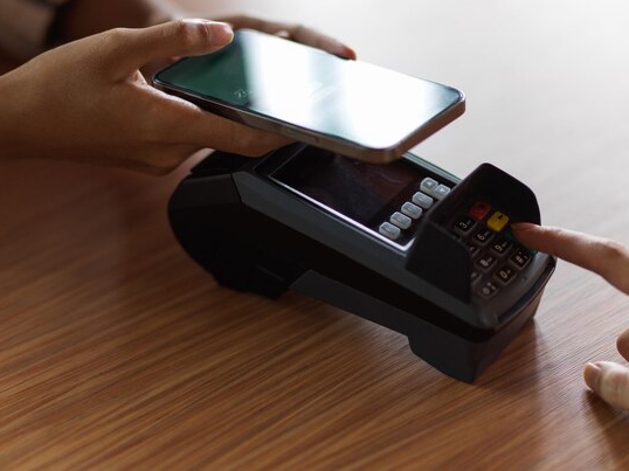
[request] how far between the terminal display screen near (351,184) and the terminal keypad near (490,248)
[reply] approx. 74 millimetres
[request] Depth of the terminal display screen near (351,184) from the viewer?
[reply] approx. 697 millimetres
[request] does the terminal keypad near (490,248) exceed 1200 millimetres in distance from the camera
[reply] no
[request] What distance is the card payment terminal from the camera at?
[reply] approx. 661 millimetres
